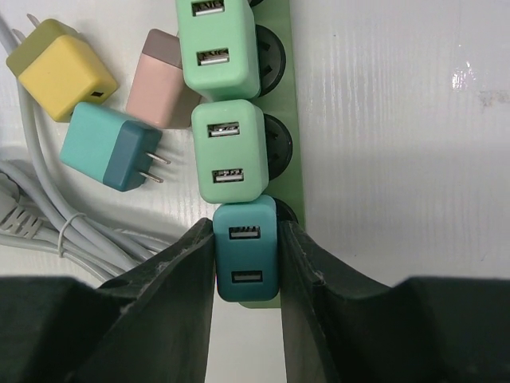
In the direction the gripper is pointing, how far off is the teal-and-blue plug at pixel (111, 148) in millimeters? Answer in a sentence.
The teal-and-blue plug at pixel (111, 148) lies ahead of the gripper tips, along the gripper axis, by 51 mm.

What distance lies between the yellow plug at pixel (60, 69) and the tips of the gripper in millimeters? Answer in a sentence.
From the fingertips, the distance to the yellow plug at pixel (60, 69) comes to 139 mm.

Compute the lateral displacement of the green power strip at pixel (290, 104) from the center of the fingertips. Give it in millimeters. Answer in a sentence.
The arm's lateral step to align the jaws with the green power strip at pixel (290, 104) is 22 mm right.

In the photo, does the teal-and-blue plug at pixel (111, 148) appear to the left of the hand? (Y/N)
Y

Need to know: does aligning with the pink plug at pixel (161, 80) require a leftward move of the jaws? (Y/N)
Y

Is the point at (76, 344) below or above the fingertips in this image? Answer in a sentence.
The point at (76, 344) appears below the fingertips in the image.

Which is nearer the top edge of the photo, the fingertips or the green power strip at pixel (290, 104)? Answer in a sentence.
The green power strip at pixel (290, 104) is nearer the top of the photo than the fingertips.

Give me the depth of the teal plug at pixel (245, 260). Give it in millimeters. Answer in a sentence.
The depth at the teal plug at pixel (245, 260) is 124 mm.

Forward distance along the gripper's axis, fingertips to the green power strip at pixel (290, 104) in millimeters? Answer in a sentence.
For the fingertips to be even with the green power strip at pixel (290, 104), the arm must advance 58 mm.

